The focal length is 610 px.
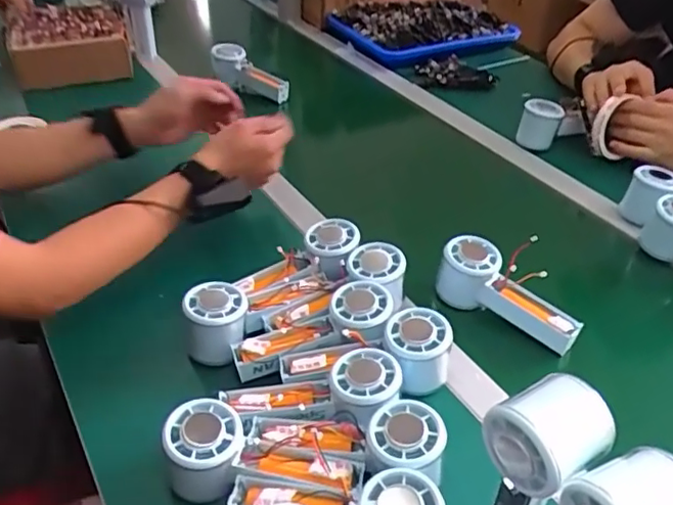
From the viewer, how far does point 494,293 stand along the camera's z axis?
0.63m

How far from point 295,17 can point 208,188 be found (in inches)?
30.96

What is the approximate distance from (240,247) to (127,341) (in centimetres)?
15.2

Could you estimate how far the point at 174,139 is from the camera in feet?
2.54

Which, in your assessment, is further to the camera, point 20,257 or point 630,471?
point 20,257

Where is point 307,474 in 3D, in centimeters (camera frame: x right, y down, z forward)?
(-2.2, 16.8, 45.8)

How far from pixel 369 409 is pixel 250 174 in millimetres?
354

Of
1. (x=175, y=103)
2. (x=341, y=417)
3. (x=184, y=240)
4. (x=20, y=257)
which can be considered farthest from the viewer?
(x=175, y=103)

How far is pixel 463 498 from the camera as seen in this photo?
1.860ft

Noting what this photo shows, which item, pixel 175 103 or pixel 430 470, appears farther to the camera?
pixel 175 103

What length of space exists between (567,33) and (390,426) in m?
0.92

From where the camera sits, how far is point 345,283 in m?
0.58

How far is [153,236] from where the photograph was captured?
2.066 feet

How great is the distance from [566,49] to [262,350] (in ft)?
2.69

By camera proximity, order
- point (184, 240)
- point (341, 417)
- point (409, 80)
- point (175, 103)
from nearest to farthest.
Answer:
1. point (341, 417)
2. point (184, 240)
3. point (175, 103)
4. point (409, 80)

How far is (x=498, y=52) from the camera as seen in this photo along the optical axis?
4.038ft

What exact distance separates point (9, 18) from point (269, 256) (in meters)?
0.85

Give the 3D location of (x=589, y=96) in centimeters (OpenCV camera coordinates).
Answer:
(37.0, -22.8, 88.5)

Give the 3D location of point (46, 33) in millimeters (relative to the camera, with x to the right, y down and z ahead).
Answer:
(-489, -370, 1022)

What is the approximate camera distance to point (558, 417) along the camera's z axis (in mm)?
372

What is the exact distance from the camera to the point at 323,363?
1.771 ft

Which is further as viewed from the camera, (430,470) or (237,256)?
(237,256)

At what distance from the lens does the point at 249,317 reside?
57.1cm
